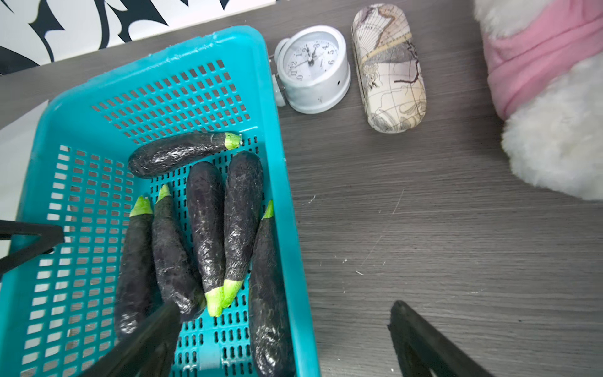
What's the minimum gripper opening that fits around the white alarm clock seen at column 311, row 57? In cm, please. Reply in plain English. Width-wise, the white alarm clock seen at column 311, row 57 comes in at 7.9 centimetres.
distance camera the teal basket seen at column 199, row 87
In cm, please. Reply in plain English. The z-distance from the camera to the teal basket seen at column 199, row 87 is 23.8 centimetres.
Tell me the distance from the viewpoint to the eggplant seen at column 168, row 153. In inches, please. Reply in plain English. The estimated depth of the eggplant seen at column 168, row 153 from the camera is 11.0 inches.
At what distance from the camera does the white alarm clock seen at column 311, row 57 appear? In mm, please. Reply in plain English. The white alarm clock seen at column 311, row 57 lies at roughly 247 millimetres from the camera.
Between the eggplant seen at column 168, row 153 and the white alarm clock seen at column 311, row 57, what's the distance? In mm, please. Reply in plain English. The Euclidean distance from the eggplant seen at column 168, row 153 to the white alarm clock seen at column 311, row 57 measures 213 millimetres.
